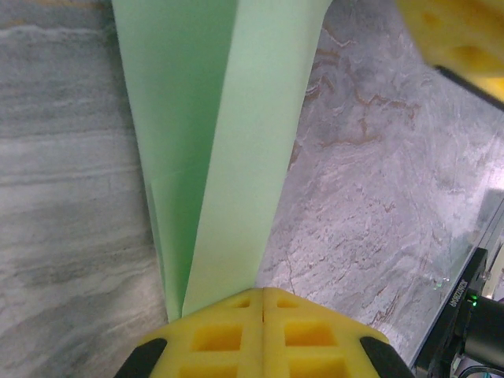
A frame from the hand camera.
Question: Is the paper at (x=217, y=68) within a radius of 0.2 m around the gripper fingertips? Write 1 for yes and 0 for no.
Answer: 1

